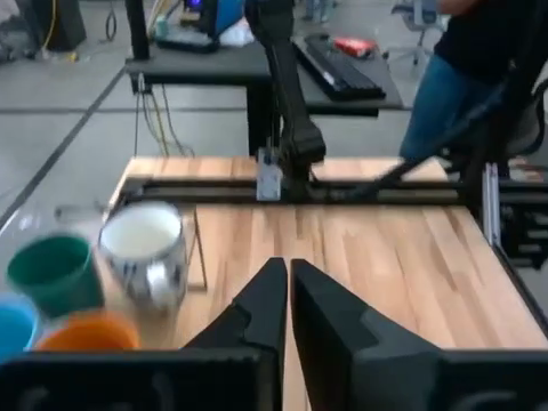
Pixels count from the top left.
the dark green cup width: 4 inches.
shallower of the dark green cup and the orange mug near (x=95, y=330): The orange mug.
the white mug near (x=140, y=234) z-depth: 20 inches.
